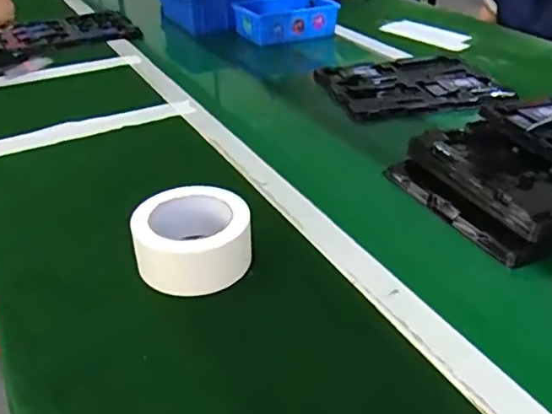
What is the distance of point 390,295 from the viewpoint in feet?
1.717

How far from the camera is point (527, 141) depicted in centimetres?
71.3

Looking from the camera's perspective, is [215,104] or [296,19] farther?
[215,104]

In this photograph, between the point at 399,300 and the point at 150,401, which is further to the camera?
the point at 399,300

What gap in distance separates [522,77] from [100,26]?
2.786 feet

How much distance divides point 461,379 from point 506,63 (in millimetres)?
818

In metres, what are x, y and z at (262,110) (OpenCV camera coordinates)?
(-0.042, -0.287, 1.700)

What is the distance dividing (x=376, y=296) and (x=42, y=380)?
0.979ft

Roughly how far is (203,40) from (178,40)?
0.279 feet

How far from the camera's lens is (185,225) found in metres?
0.534

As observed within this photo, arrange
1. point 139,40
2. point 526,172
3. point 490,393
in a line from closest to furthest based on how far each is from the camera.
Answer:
point 490,393
point 526,172
point 139,40

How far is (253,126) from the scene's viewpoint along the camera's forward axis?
68.98 inches

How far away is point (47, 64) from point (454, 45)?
802 mm

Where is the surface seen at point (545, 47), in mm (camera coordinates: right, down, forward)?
(544, -322, 1156)

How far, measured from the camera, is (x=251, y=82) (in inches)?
62.23

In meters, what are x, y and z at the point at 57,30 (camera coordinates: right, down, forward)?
(-0.450, -0.364, 1.171)

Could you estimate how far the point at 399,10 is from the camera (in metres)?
1.461

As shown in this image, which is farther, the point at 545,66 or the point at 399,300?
the point at 545,66

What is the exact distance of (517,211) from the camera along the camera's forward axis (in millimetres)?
590

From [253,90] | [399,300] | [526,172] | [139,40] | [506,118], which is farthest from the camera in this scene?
[253,90]

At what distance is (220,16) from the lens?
1.321 metres

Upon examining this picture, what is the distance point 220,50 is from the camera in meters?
1.442

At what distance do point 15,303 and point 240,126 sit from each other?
1260 mm
